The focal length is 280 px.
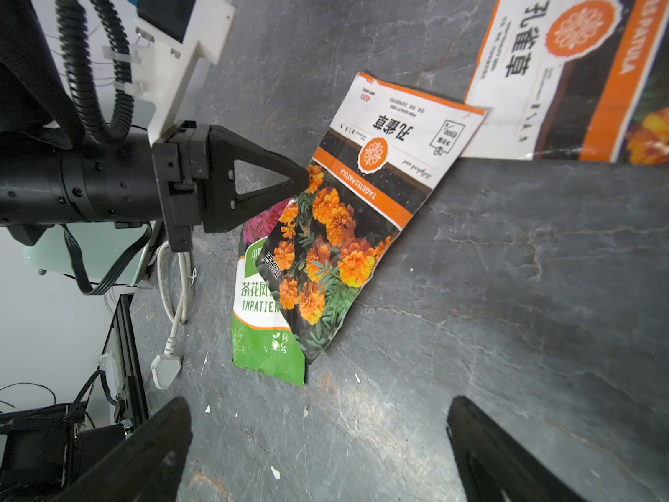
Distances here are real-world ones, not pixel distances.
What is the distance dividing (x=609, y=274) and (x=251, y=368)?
0.782 ft

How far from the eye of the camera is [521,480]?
6.6 cm

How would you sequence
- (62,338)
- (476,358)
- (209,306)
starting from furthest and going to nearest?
1. (62,338)
2. (209,306)
3. (476,358)

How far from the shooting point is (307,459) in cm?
19.2

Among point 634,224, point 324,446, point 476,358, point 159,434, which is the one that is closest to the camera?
point 159,434

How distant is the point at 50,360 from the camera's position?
1.843 feet

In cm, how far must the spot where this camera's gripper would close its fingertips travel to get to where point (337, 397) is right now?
9.8

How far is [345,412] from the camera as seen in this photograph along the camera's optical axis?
179mm

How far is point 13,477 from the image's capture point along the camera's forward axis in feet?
0.95

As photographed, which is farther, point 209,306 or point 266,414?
point 209,306

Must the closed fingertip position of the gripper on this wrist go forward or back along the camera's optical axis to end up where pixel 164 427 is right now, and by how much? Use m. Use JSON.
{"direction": "back", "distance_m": 0.018}

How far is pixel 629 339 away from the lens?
107 millimetres

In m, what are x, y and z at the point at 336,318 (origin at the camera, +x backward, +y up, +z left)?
(-0.191, -0.043, -0.001)

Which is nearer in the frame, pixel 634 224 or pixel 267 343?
pixel 634 224

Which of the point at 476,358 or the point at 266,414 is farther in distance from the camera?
the point at 266,414

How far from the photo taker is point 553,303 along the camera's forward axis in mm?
122

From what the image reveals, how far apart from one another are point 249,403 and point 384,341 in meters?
0.15

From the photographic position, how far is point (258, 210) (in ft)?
0.72

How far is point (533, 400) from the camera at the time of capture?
0.12 m

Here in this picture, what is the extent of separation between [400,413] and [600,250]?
115mm

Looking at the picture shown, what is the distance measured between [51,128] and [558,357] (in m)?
0.28

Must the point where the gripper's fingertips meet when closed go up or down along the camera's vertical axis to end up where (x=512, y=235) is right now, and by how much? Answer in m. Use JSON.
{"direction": "up", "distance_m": 0.057}

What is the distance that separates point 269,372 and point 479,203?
0.19 meters

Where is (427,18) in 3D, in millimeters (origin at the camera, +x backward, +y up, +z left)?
(-189, 144, -62)

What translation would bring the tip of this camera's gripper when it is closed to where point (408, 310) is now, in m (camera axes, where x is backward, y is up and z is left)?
(-0.068, 0.019, -0.046)

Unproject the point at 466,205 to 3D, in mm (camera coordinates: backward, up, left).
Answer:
(-153, 23, -70)

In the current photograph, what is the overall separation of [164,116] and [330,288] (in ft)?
0.45
